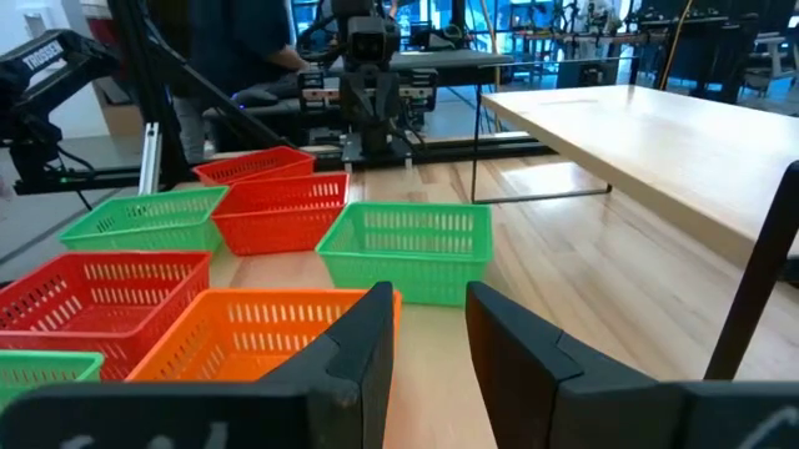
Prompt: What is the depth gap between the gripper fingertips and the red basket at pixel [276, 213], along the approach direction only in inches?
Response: About 13.0 inches.

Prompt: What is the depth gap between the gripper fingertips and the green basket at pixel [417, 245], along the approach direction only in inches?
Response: About 12.0 inches.

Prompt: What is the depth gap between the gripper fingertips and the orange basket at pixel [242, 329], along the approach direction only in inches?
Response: About 6.2 inches.

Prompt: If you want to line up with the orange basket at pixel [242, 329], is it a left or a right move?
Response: Left.

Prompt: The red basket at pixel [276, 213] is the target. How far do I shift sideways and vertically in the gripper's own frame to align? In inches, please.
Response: Left by 5.7 inches; down by 3.5 inches.

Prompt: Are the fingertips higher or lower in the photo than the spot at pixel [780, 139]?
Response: Lower.

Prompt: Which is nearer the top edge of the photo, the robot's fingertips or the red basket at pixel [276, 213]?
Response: The red basket at pixel [276, 213].

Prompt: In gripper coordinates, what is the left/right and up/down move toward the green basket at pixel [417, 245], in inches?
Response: Right by 0.5 inches; down by 4.5 inches.

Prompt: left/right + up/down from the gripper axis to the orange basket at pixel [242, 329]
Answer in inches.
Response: Left by 4.9 inches; down by 4.8 inches.

